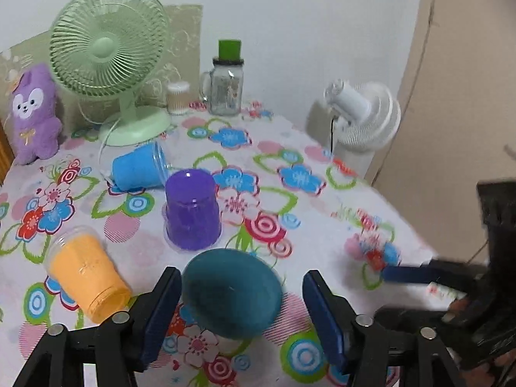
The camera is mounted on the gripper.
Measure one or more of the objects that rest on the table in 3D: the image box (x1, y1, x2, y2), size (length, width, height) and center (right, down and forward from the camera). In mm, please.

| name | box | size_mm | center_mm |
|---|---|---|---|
| purple cup | [165, 169, 221, 251] | [58, 52, 80] | [-74, 25, 256] |

